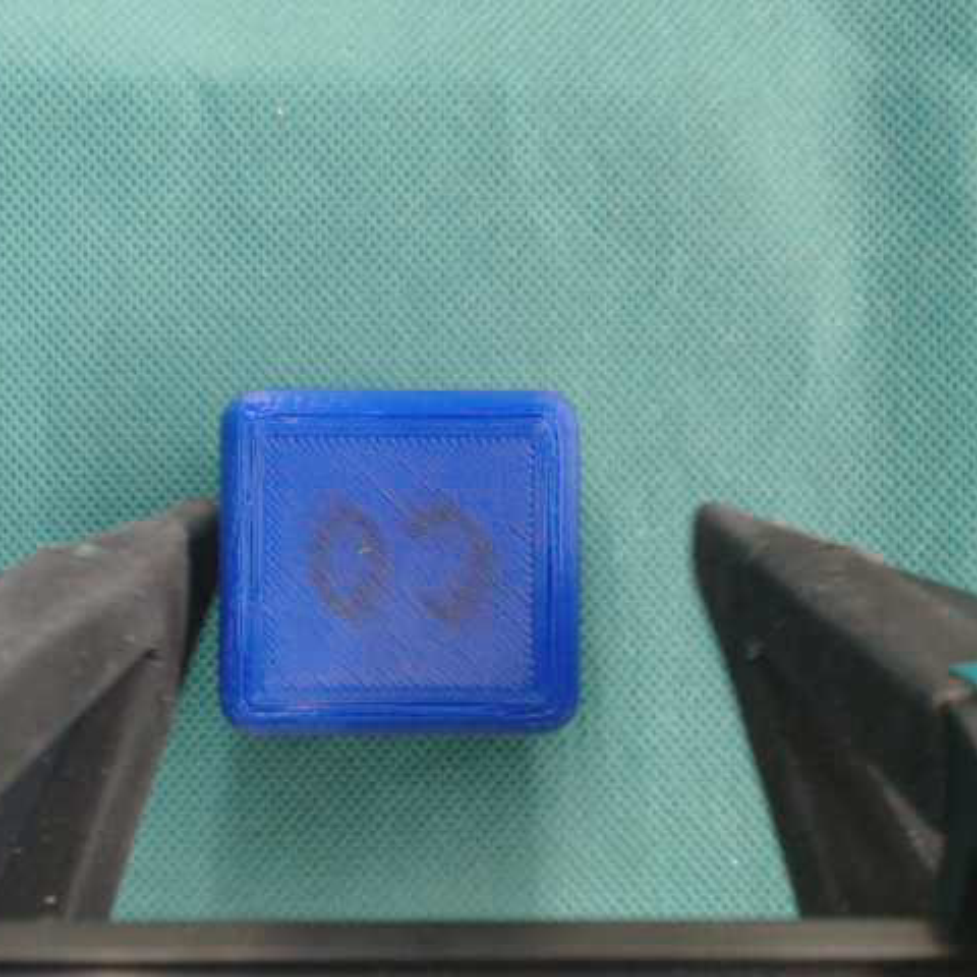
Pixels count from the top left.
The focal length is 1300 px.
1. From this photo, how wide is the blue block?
0.04 m
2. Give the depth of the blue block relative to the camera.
0.14 m
